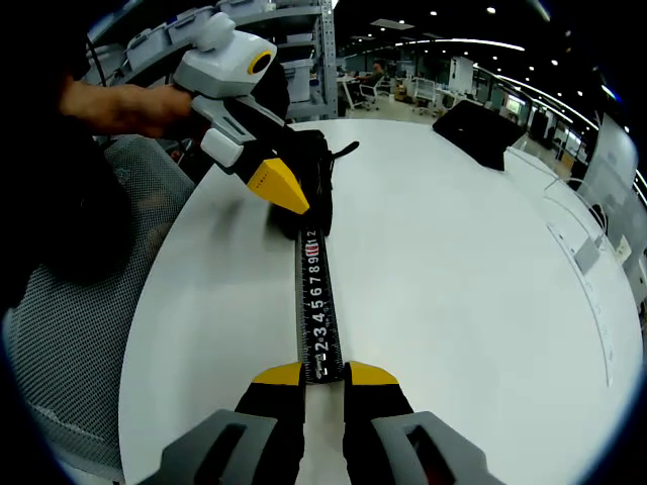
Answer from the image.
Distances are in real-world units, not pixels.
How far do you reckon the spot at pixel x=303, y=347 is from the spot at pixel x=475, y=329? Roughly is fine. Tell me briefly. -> Roughly 14 cm in a straight line.
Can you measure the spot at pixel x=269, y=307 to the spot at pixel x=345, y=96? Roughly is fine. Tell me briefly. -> I'd say 405 cm.
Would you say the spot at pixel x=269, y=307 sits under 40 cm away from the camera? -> yes
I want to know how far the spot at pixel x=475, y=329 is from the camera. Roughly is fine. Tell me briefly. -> Roughly 13 cm from the viewpoint.
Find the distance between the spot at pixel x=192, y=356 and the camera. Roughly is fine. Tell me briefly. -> 13 cm or so.
